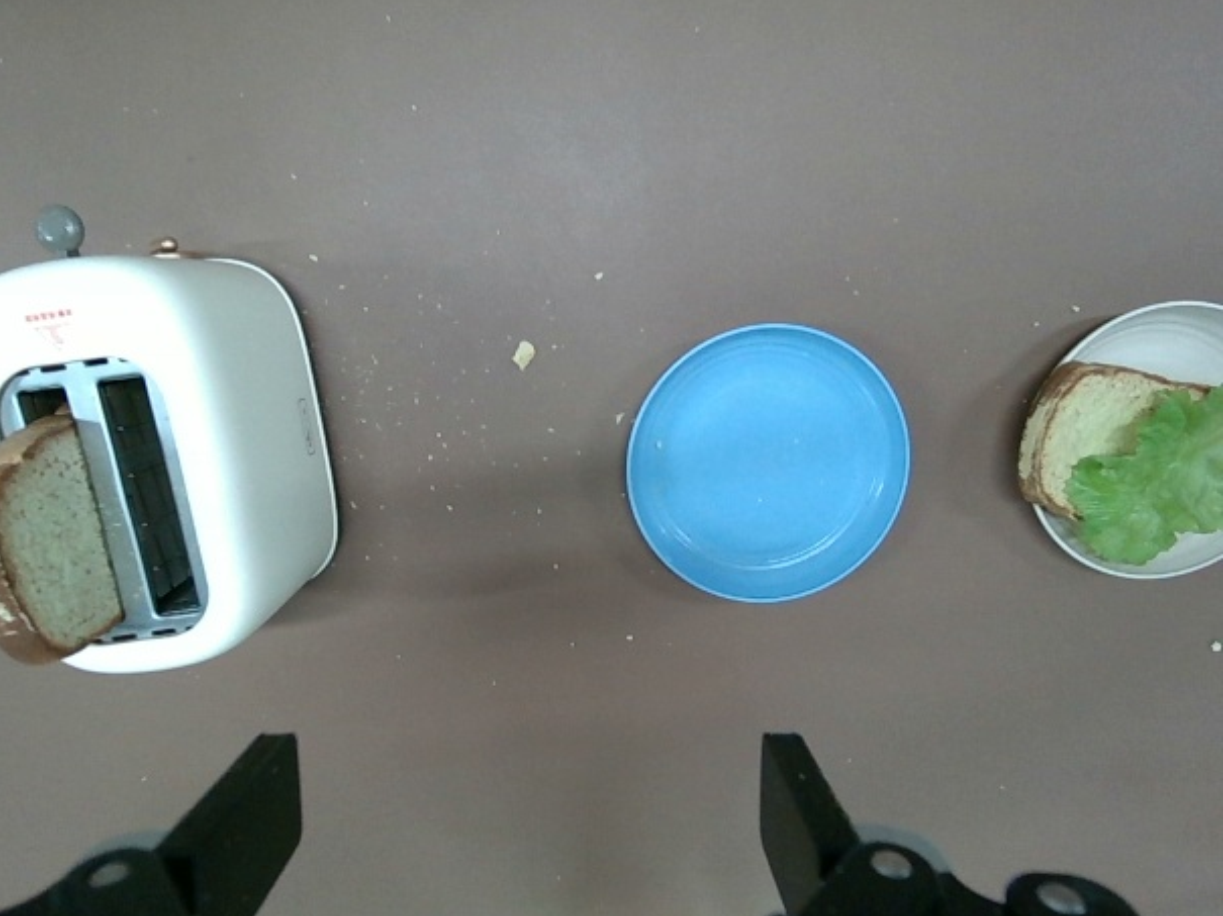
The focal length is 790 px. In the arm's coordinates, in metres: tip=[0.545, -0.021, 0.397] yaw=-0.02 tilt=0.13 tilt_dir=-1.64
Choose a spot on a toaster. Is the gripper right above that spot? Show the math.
Toaster: pixel (174, 352)
Where the gripper would land: (571, 415)
Offset right in the image: about -0.195 m
Offset up in the image: about 0.064 m
Image right, in the arm's axes = (cos(yaw), sin(yaw)) = (cos(-0.02), sin(-0.02)) = (1.000, -0.020)
Image up, in the arm's axes = (-sin(yaw), cos(yaw)) = (0.020, 1.000)
Move = offset right * image right + offset up * image up = -0.195 * (1.000, -0.020) + 0.064 * (0.020, 1.000) = (-0.194, 0.068) m
Goal = tip + move = (0.545, -0.021) + (-0.194, 0.068) = (0.351, 0.047) m
Length of the move = sqrt((-0.194)^2 + 0.068^2) = 0.206 m
Lined up (within 0.02 m)? 0.206 >= 0.02, so no
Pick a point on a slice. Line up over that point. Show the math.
Slice: pixel (25, 530)
Where the gripper would land: (571, 415)
Offset right in the image: about -0.245 m
Offset up in the image: about -0.010 m
Image right, in the arm's axes = (cos(yaw), sin(yaw)) = (cos(-0.02), sin(-0.02)) = (1.000, -0.020)
Image up, in the arm's axes = (-sin(yaw), cos(yaw)) = (0.020, 1.000)
Move = offset right * image right + offset up * image up = -0.245 * (1.000, -0.020) + (-0.010) * (0.020, 1.000) = (-0.245, -0.005) m
Goal = tip + move = (0.545, -0.021) + (-0.245, -0.005) = (0.300, -0.026) m
Length of the move = sqrt((-0.245)^2 + (-0.005)^2) = 0.245 m
Lined up before moving (within 0.02 m)? 0.245 >= 0.02, so no
